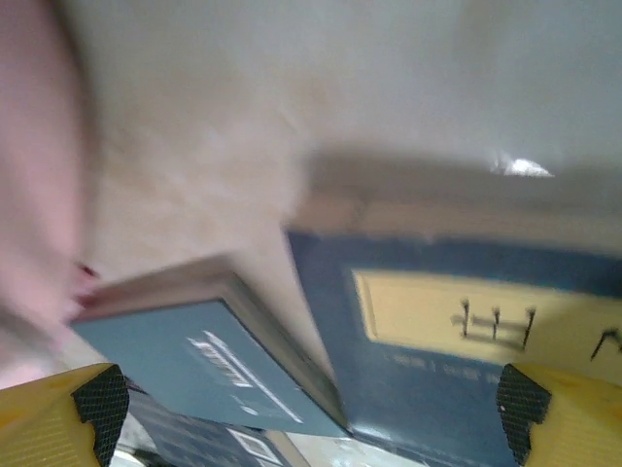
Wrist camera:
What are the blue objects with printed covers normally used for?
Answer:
Reading
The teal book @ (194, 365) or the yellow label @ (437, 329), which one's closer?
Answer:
The yellow label.
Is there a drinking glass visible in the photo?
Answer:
No, there is no drinking glass visible in the photo.
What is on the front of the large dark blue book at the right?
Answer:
A yellow rectangular panel with dark characters is on the front of the large dark blue book.
